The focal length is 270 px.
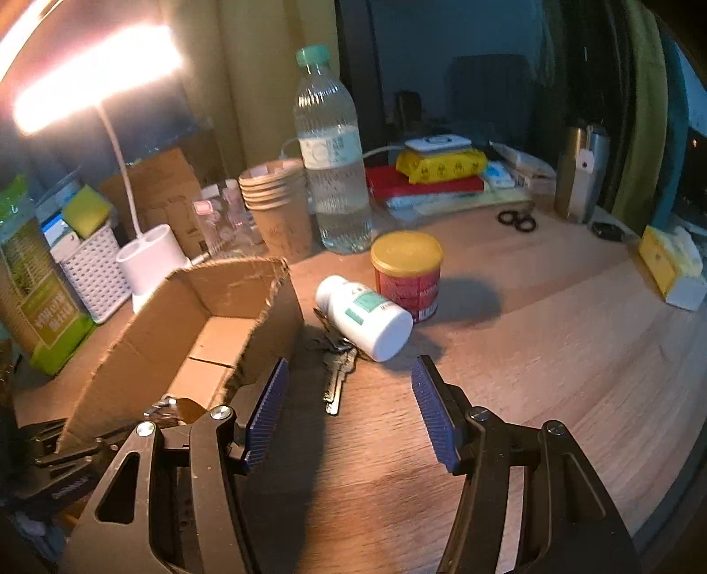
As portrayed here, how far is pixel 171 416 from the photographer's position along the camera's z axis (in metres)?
0.109

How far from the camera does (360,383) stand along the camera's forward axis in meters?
0.190

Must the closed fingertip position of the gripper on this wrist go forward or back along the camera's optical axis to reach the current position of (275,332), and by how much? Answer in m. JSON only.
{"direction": "forward", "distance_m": 0.048}

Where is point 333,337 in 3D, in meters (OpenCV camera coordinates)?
(-0.013, 0.040, 0.216)

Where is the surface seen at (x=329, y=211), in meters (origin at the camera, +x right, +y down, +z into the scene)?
(-0.021, -0.083, 0.286)

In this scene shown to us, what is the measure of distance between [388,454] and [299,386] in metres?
0.084

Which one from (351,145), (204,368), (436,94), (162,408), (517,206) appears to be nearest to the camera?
(162,408)

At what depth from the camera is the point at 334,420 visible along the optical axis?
0.171 metres

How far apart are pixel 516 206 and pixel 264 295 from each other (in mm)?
387

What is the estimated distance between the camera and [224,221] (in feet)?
0.902

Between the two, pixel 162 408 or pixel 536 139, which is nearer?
pixel 162 408

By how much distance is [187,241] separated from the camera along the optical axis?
34.2cm

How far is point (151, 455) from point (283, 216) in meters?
0.255

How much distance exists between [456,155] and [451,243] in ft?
0.503

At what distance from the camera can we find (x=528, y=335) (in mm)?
194

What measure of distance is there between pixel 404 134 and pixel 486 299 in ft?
1.330

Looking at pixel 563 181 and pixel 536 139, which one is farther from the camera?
pixel 536 139

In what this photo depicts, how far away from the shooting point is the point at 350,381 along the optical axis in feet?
0.633

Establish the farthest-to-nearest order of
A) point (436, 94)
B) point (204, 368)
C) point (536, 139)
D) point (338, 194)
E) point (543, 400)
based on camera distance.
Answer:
point (536, 139), point (436, 94), point (338, 194), point (204, 368), point (543, 400)

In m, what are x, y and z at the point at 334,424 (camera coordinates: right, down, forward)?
(-0.010, 0.092, 0.168)

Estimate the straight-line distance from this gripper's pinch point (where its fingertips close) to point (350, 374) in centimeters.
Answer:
7.4

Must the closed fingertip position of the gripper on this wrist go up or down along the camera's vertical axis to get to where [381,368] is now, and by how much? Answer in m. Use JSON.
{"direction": "down", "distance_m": 0.023}

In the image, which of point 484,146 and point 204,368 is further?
point 484,146

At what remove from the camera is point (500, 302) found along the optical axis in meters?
0.227

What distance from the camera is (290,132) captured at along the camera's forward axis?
0.373m

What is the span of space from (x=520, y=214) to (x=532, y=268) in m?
0.130

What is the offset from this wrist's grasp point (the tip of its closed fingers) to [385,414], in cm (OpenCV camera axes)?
(2.3, 4.9, 4.0)
